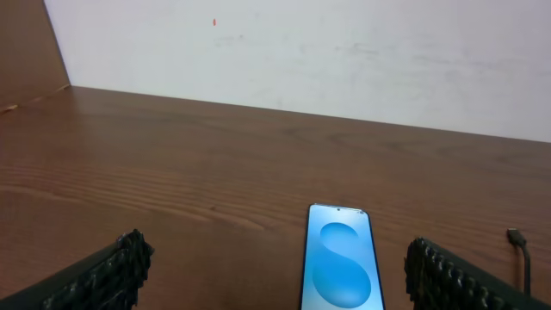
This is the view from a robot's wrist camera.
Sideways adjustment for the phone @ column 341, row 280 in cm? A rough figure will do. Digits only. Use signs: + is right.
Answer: 6
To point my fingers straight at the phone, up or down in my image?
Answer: down
